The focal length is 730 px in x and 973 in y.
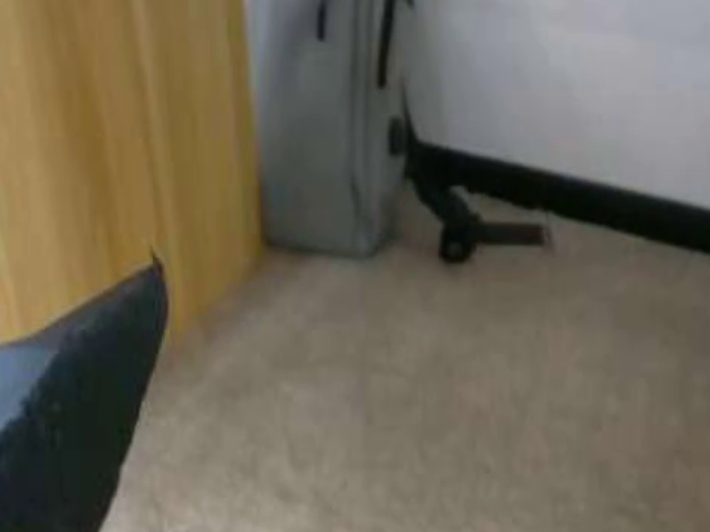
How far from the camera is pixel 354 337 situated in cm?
89.2

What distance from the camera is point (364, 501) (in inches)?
27.65

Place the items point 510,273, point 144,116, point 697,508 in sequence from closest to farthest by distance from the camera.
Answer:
1. point 697,508
2. point 144,116
3. point 510,273

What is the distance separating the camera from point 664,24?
92.5cm

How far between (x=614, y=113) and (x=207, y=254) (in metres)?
0.571

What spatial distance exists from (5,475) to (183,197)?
83.1 centimetres

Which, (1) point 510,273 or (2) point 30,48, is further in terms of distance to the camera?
(1) point 510,273

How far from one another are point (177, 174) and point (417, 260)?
0.337 metres

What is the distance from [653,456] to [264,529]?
39.2cm

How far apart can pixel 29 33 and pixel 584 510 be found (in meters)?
0.610

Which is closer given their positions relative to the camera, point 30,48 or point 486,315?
point 30,48

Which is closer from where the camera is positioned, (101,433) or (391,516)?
(101,433)

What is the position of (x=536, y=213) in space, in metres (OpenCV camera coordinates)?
(0.275, -0.059, 1.078)

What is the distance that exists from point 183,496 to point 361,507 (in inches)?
6.97

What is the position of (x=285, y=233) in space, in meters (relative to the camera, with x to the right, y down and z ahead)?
(-0.096, -0.034, 1.034)

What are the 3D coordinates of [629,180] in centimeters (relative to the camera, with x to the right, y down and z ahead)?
(39.0, -9.1, 100.6)

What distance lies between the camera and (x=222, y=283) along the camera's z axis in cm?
98.2

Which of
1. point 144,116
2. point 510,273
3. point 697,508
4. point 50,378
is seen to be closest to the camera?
point 50,378

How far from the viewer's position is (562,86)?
3.339ft

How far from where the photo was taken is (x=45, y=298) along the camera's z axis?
74.4 cm

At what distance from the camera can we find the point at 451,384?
2.688 ft

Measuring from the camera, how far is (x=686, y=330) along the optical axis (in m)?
0.860

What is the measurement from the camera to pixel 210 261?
3.123ft
